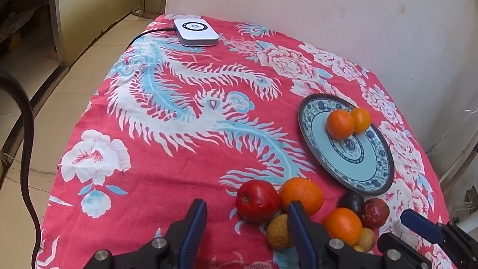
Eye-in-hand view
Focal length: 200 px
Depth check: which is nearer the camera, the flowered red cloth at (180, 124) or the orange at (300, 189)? the orange
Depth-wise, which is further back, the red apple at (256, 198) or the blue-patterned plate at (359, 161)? the blue-patterned plate
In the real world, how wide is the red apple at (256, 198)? 2.9 cm
